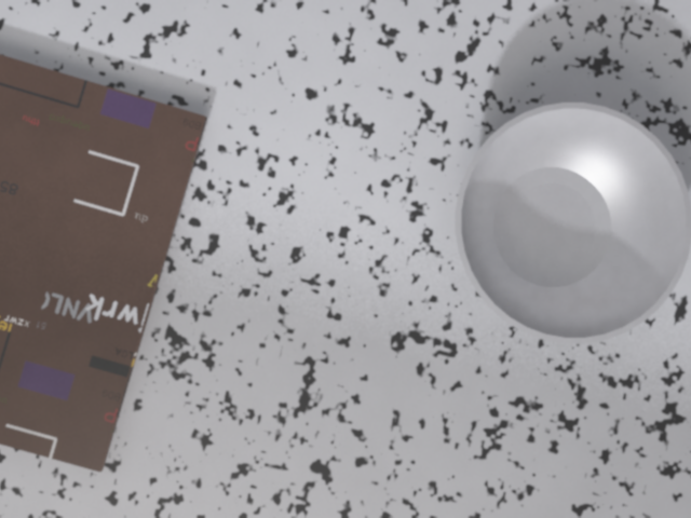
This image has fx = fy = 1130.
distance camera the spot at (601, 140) 586 mm
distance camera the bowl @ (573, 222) 601 mm
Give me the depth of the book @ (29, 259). 564 mm
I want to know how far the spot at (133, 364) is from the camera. 569 mm
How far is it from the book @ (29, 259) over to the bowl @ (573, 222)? 282 mm
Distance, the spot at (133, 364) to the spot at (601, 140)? 265 mm
